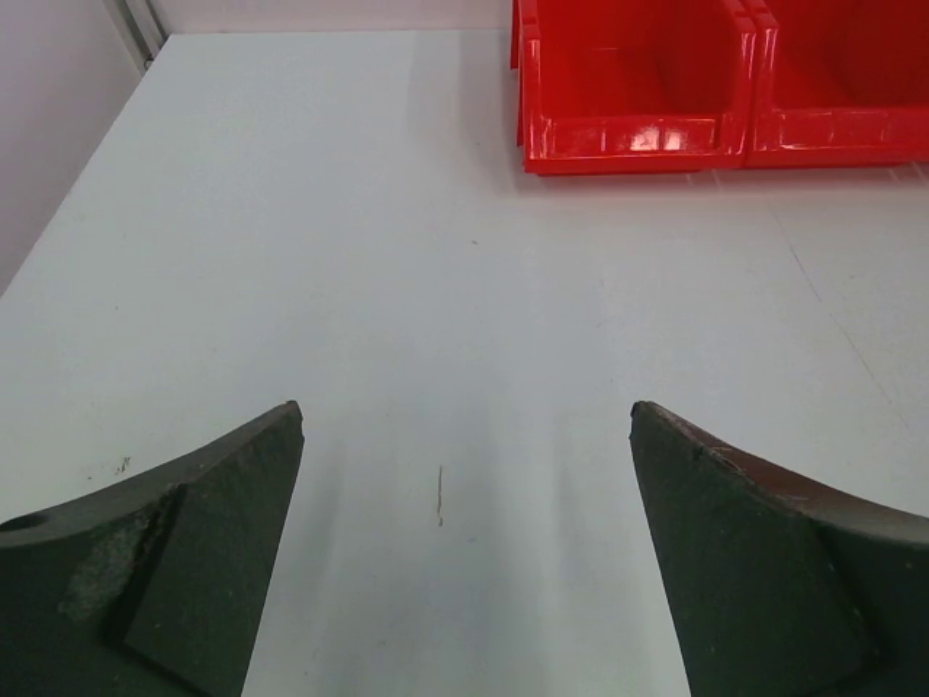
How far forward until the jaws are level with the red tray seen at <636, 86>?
~32.2 cm.
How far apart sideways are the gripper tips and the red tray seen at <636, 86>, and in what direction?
Right 12.3 cm.
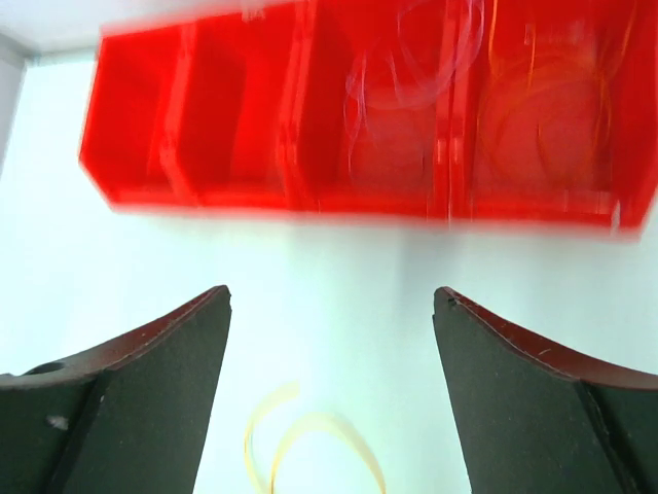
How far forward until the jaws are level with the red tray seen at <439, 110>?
~16.3 cm.
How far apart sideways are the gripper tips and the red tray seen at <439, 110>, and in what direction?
Right 7.3 cm.
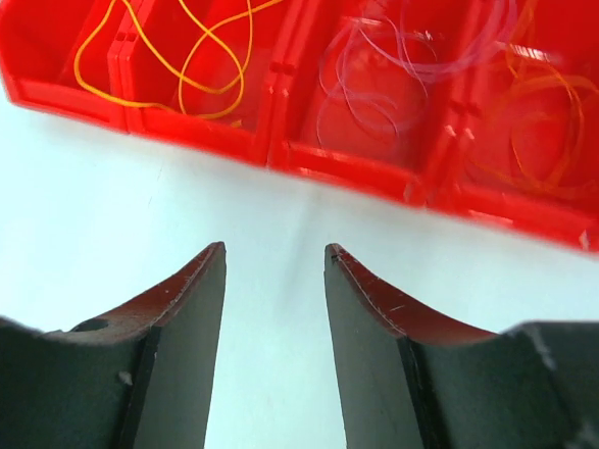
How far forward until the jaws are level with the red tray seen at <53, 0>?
~28.5 cm.
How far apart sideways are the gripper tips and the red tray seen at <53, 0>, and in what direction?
Left 19.9 cm.
